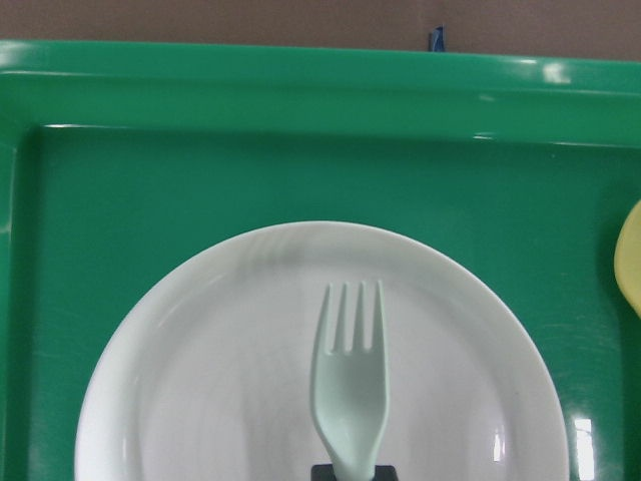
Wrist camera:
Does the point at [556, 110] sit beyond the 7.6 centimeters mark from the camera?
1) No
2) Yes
2

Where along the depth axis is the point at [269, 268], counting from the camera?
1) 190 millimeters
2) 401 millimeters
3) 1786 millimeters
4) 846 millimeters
1

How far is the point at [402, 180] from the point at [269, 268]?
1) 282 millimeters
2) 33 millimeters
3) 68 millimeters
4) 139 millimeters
3

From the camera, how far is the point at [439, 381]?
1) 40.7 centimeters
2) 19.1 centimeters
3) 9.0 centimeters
2

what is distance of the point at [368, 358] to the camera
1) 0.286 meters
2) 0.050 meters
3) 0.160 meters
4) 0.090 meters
3

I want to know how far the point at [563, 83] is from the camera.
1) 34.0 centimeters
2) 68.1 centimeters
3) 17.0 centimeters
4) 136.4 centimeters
3

